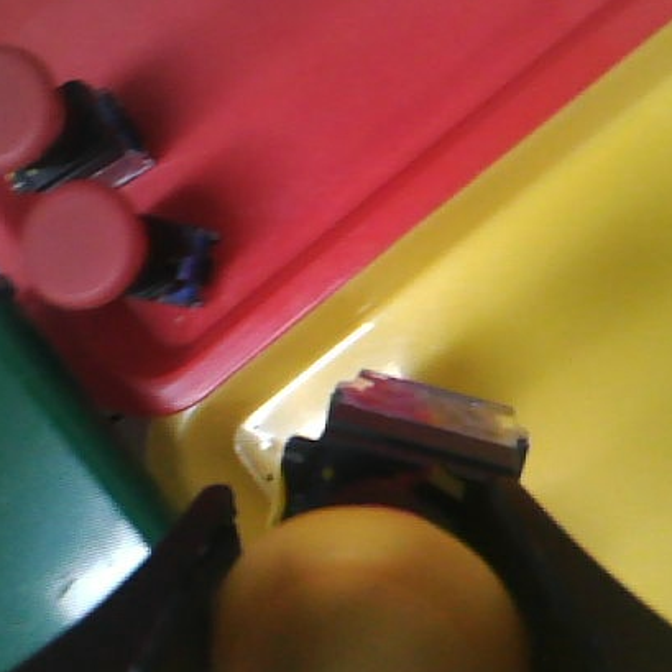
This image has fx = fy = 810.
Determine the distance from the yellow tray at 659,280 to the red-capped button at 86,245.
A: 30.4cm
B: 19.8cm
B: 19.8cm
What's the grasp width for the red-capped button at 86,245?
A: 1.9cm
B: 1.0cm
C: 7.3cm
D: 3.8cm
D: 3.8cm
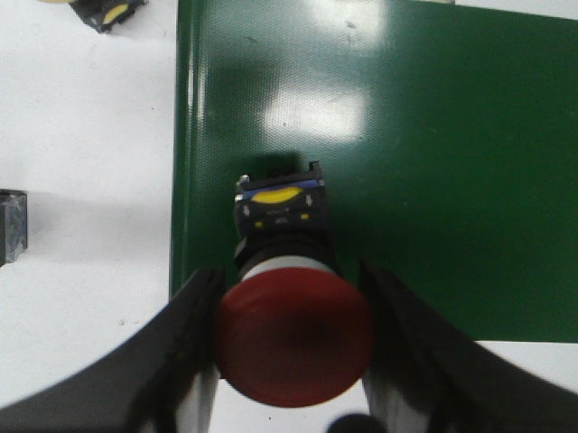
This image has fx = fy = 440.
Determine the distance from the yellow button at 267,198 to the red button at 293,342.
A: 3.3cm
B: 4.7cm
B: 4.7cm
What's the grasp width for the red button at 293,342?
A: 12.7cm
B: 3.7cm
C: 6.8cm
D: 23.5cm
B: 3.7cm
